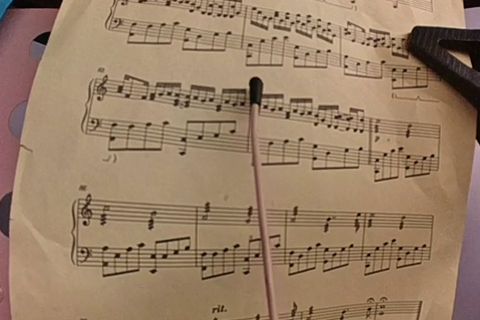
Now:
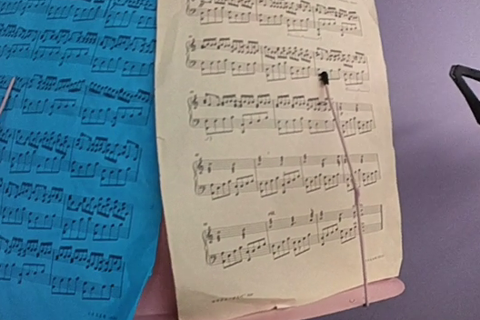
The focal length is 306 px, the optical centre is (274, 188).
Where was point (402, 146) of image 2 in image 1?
hidden
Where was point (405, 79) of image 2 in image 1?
hidden
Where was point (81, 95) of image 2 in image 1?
out of view
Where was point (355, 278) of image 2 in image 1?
out of view
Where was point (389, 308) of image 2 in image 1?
out of view
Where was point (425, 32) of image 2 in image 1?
hidden
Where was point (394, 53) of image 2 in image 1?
hidden
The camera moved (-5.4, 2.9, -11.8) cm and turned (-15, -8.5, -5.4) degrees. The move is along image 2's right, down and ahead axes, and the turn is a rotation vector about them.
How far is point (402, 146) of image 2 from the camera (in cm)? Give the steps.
Match in image 1: hidden, so can't triangulate
Depth by eye: about 60.8 cm
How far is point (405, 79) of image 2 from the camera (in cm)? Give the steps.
Match in image 1: hidden, so can't triangulate
Depth by eye: about 58.4 cm
